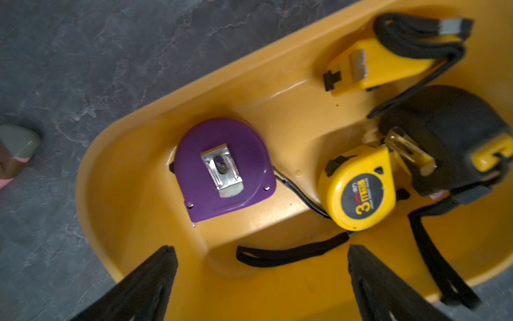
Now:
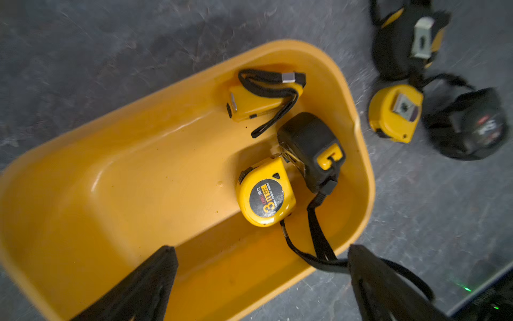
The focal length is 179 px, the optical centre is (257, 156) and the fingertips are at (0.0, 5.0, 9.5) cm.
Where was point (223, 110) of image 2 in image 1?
[318, 80]
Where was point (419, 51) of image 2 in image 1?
out of view
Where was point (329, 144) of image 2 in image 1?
[496, 134]
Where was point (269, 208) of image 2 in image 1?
[363, 209]
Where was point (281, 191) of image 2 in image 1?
[381, 190]
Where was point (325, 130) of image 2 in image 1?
[488, 113]
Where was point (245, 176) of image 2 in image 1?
[338, 167]
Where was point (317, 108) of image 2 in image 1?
[466, 78]
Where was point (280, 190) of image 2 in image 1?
[380, 188]
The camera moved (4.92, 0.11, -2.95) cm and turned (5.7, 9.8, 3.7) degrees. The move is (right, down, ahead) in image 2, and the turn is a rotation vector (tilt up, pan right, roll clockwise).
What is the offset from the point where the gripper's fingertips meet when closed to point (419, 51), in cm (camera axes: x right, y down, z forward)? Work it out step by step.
Match in image 1: out of view, so can't triangulate
Estimated depth: about 18.1 cm
Right of the camera: about 16.4 cm
Down from the camera: about -9.9 cm
Offset = (right, down, depth) - fingertips = (16.4, -9.9, 18.1) - (0.0, 5.0, 9.5) = (16.4, -14.9, 8.6) cm
Would the fingertips close on that exact spot? no
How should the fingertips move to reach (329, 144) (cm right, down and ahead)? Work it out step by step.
Match in image 1: (496, 134)
Lens distortion: small
With the camera's turn undone = (496, 134) rotated by (-5.7, -9.8, -3.7) degrees = (423, 143)
Shift in x = 423 - 329 = 94 px
Pixels from centre = 423 - 257 = 166 px
Depth = (focal length * move right - pixels from centre * move ahead) / shift = (179 * 4.92 - 166 * (-2.95)) / 94 = (880.68 - (-489.7)) / 94 = 1370.38 / 94 = 14.6 cm
Right of the camera = (x - centre x) * depth / focal length = (329 - 257) * 14.6 / 179 = 5.9 cm
Down from the camera = (y - centre y) * depth / focal length = (144 - 156) * 14.6 / 179 = -1.0 cm
Offset = (right, down, depth) - fingertips = (5.9, -1.0, 14.6) - (0.0, 5.0, 9.5) = (5.9, -6.0, 5.1) cm
Would the fingertips close on that exact spot? no
